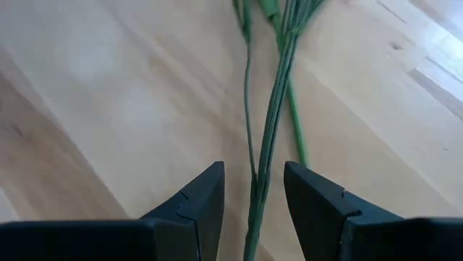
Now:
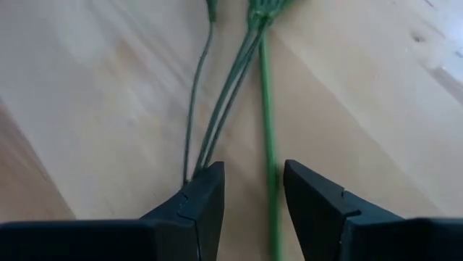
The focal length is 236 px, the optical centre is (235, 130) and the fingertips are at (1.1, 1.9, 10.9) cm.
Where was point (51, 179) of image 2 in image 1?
[98, 176]
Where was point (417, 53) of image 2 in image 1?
[397, 58]
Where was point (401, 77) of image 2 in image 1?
[387, 78]
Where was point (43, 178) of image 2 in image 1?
[90, 175]
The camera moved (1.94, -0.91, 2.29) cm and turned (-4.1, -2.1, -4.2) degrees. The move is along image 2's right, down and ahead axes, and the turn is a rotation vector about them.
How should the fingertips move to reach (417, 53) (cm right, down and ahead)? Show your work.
Match in image 1: (397, 58)
Lens distortion: small
Without the rotation = (397, 58) rotated by (4.1, 2.1, 4.2) degrees = (420, 50)
Shift in x = 420 - 417 = 3 px, too small to triangulate
Depth by eye ~ 10.8 cm
Right of the camera ~ 8.5 cm
Down from the camera ~ -3.6 cm
From the fingertips = (right, down, depth) - fingertips = (8.5, -3.6, 10.8) - (1.1, 1.9, 10.9) = (7.4, -5.5, -0.1) cm
If I closed now, would that point be between the fingertips? no
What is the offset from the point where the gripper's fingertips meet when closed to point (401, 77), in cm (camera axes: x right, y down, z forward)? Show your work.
Match in image 1: (387, 78)
Lens distortion: small
Without the rotation = (387, 78) rotated by (4.1, 2.1, 4.2) degrees = (407, 71)
Shift in x = 407 - 401 = 6 px, too small to triangulate
Depth by eye ~ 10.6 cm
Right of the camera = (x - centre x) * depth / focal length = (401 - 235) * 10.6 / 236 = 7.5 cm
Down from the camera = (y - centre y) * depth / focal length = (77 - 130) * 10.6 / 236 = -2.4 cm
From the fingertips = (right, down, depth) - fingertips = (7.5, -2.4, 10.6) - (1.1, 1.9, 10.9) = (6.4, -4.3, -0.3) cm
If I closed now, would that point be between the fingertips? no
